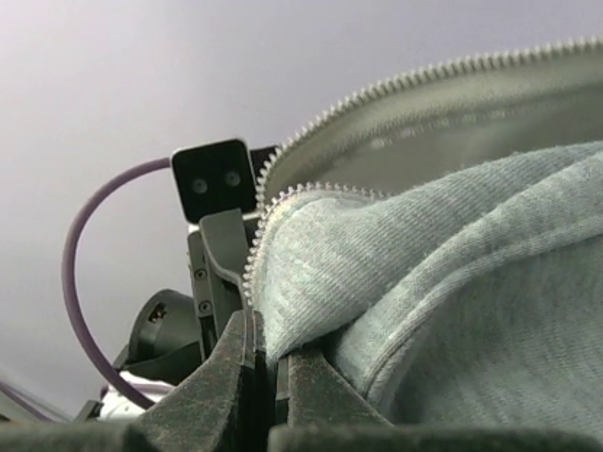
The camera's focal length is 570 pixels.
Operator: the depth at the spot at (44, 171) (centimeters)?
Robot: 72.0 centimeters
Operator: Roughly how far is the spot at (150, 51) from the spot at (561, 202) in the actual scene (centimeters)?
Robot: 64.7 centimeters
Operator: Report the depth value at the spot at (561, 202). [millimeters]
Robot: 135 millimeters
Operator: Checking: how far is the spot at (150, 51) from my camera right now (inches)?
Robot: 27.4 inches
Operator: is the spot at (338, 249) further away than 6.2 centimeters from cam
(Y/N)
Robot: Y
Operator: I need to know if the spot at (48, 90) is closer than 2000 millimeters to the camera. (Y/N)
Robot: Y
